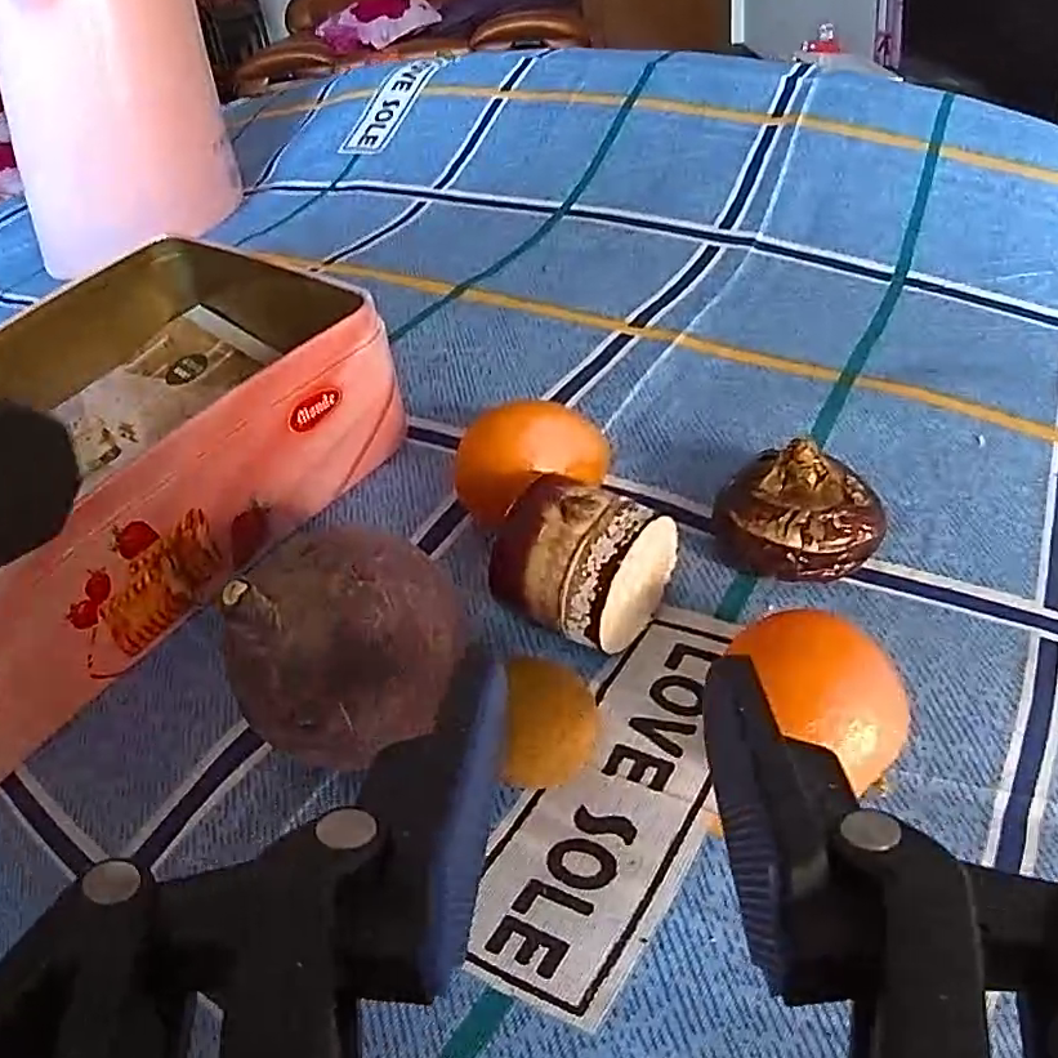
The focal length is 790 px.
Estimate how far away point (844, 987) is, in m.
0.06
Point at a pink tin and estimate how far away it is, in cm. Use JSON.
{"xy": [12, 654], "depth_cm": 14.5}
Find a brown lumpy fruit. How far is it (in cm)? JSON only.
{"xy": [342, 630], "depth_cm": 13.3}
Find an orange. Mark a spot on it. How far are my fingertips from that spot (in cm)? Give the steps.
Where the fingertips would meet: pixel (604, 692), depth ≈ 12.9 cm
Orange: pixel (521, 443), depth ≈ 19.2 cm
Ahead = object depth - fingertip depth = 19.2 - 12.9 = 6.3 cm
Right of the fingertips ≈ -2.0 cm
Down from the fingertips ≈ -4.4 cm
Distance = √(ahead² + right² + down²) = √(6.3² + (-2.0)² + (-4.4)²) = 7.9 cm
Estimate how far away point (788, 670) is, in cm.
13.7
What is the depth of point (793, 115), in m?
0.35
